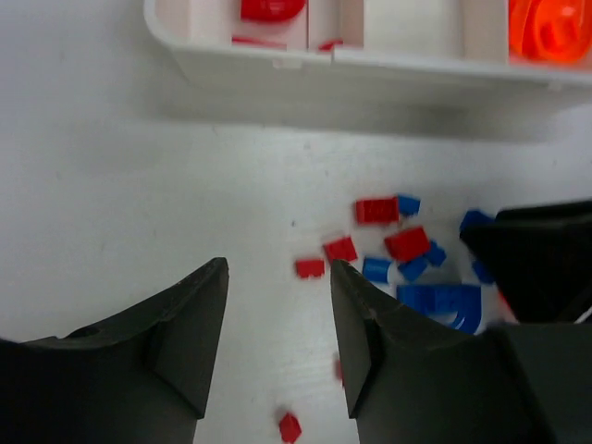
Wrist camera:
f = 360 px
Depth estimate for the small red brick seen at (310, 268), please. Answer in a sentence. From the look of it, the small red brick seen at (310, 268) is 21.8 cm from the camera.
Between the small red brick seen at (310, 268) and the spot at pixel (447, 278), how far is it? Answer in a sentence. The distance of the spot at pixel (447, 278) from the small red brick seen at (310, 268) is about 9.5 cm.
Distance from the spot at pixel (549, 115) to the spot at pixel (557, 97)? Reply in plain English. Straight-line distance, the spot at pixel (557, 97) to the spot at pixel (549, 115): 4.6 cm.
The spot at pixel (461, 198) and the spot at pixel (409, 297): distance? Answer in a sentence. The distance from the spot at pixel (461, 198) to the spot at pixel (409, 297) is 7.7 cm.
How far does the camera sit from the spot at pixel (409, 297)? Answer in a sentence. Looking through the camera, the spot at pixel (409, 297) is about 22.6 cm away.
Which one is closer to the lens, the spot at pixel (549, 115) or the spot at pixel (262, 201), in this image? Answer in a sentence. Of the spot at pixel (549, 115) and the spot at pixel (262, 201), the one in front from the camera's view is the spot at pixel (262, 201).
depth of the spot at pixel (557, 97)
Answer in a sentence. The distance from the camera to the spot at pixel (557, 97) is 21.8 cm.
